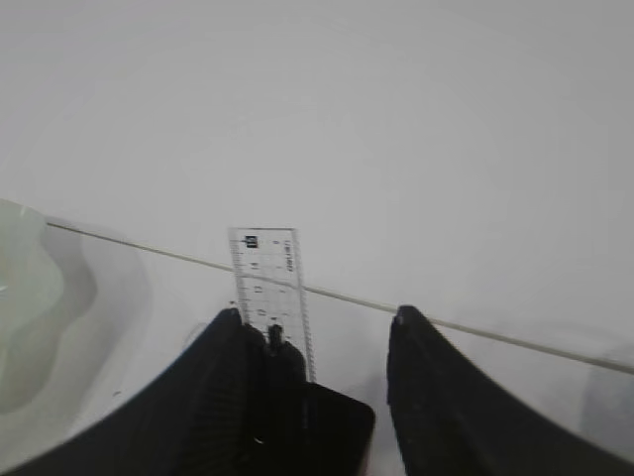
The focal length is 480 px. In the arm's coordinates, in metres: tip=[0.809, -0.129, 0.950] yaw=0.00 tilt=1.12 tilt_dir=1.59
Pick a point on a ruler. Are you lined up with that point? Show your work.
Ruler: pixel (272, 294)
Where the gripper would land if lowered straight down: (319, 426)
Gap right in the image ≈ -0.016 m
Gap up in the image ≈ 0.039 m
Image right, in the arm's axes = (cos(yaw), sin(yaw)) = (cos(0.00), sin(0.00)) = (1.000, 0.000)
Image up, in the arm's axes = (-sin(yaw), cos(yaw)) = (0.000, 1.000)
Move = gap right × image right + gap up × image up = -0.016 × (1.000, 0.000) + 0.039 × (0.000, 1.000) = (-0.016, 0.039) m
New position = tip + move = (0.809, -0.129) + (-0.016, 0.039) = (0.793, -0.090) m
Distance to move = √((-0.016)² + 0.039²) = 0.042 m
Lined up (within 0.02 m)? 0.042 ≥ 0.02, so no
